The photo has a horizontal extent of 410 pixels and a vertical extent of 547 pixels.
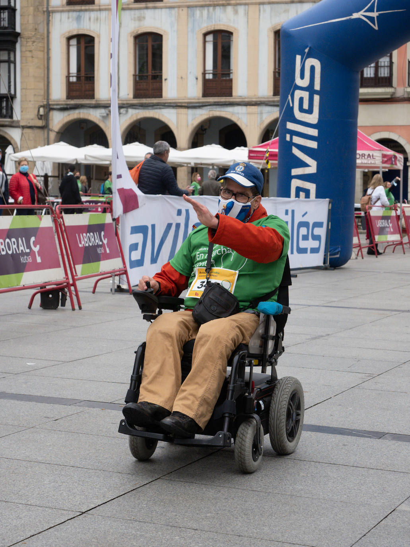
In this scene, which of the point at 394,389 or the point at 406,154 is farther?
the point at 406,154

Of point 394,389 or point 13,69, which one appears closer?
point 394,389

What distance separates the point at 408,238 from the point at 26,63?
22.6 meters

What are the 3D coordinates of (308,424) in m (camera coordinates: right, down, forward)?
(0.60, 0.87, 4.66)

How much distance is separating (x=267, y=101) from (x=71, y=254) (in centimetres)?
2664

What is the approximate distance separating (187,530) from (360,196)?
31.9 meters

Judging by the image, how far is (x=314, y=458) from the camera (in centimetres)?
407

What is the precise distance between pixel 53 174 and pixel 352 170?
25013 millimetres

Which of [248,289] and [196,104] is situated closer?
[248,289]

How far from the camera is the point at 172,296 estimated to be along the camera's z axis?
4.36m

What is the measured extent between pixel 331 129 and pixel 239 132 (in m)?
25.1

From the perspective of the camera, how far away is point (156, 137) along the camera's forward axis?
1531 inches

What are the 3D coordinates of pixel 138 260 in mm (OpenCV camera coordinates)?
(-844, -165, 10367)

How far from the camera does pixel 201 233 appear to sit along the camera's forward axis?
14.4 ft

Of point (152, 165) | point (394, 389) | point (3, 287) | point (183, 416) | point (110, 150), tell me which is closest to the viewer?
point (183, 416)

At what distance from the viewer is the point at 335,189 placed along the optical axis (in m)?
13.8

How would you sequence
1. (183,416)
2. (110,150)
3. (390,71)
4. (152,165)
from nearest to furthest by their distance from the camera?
(183,416)
(152,165)
(110,150)
(390,71)

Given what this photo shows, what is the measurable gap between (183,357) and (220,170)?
107 feet

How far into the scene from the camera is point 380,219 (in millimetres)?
18141

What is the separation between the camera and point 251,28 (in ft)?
113

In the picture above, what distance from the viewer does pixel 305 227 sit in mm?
13430

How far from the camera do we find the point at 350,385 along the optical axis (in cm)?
561

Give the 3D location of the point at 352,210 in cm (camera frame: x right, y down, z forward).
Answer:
(260, -111, 1428)
